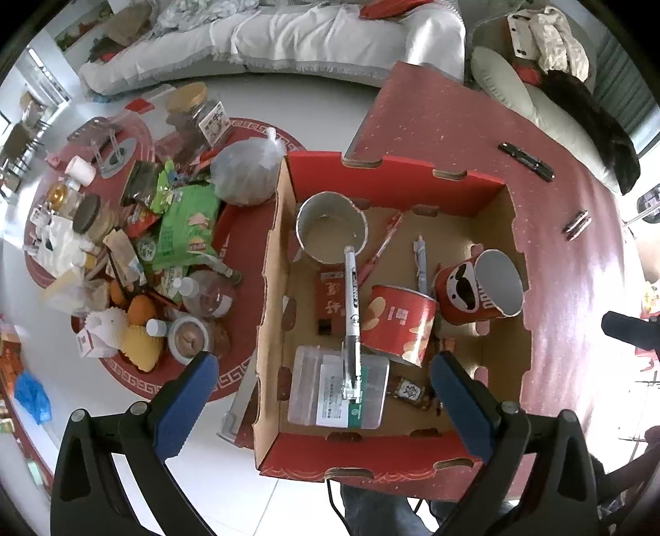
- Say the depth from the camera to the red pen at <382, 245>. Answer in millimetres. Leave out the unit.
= 281
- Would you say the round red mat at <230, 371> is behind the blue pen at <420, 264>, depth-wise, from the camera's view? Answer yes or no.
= Yes
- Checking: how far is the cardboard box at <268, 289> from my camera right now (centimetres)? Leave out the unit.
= 20.6
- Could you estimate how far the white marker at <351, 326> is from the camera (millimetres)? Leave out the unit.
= 195
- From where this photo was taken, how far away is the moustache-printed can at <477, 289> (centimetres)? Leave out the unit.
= 18.9
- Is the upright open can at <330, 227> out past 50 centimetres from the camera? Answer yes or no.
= No
